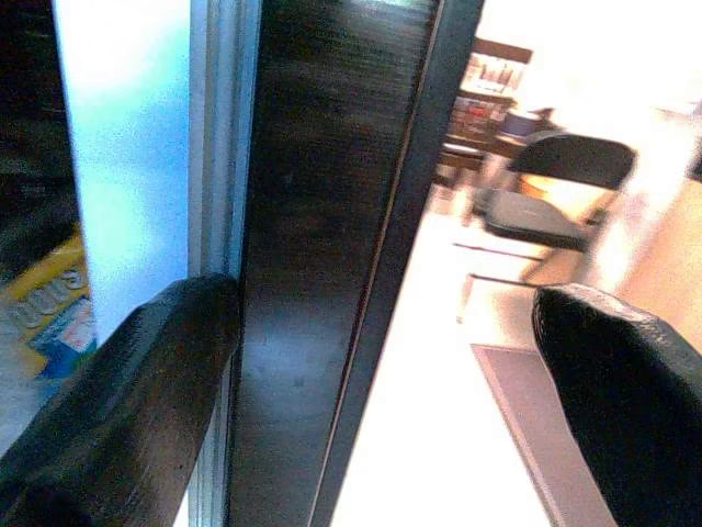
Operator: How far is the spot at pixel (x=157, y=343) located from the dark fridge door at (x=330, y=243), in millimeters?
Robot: That's roughly 39 mm.
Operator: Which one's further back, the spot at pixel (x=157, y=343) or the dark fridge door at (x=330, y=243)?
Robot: That's the dark fridge door at (x=330, y=243).
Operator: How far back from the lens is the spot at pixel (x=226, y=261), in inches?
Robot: The camera is 3.8 in from the spot at pixel (x=226, y=261).
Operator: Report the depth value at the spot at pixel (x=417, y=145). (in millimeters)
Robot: It's roughly 82 mm from the lens.
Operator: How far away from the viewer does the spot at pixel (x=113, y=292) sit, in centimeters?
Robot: Somewhere near 9.8 cm.
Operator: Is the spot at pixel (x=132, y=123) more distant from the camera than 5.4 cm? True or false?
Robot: True.
